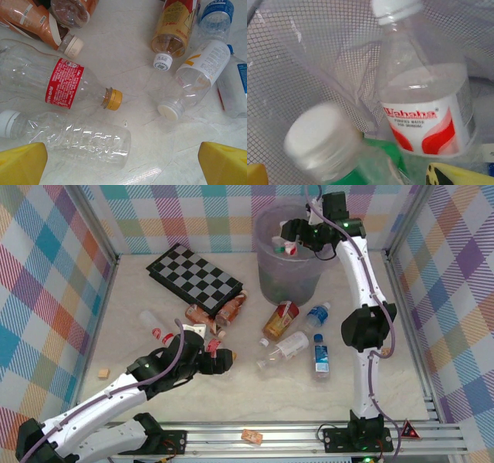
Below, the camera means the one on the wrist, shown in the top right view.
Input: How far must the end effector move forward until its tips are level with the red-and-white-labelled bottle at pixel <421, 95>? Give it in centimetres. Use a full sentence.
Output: In the gripper's forward direction, the gap from the tips to the red-and-white-labelled bottle at pixel <421, 95> measures 5.5cm.
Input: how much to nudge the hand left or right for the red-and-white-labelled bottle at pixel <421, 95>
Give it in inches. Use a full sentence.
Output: The lateral offset of the red-and-white-labelled bottle at pixel <421, 95> from the gripper fingertips is 2.0in right.
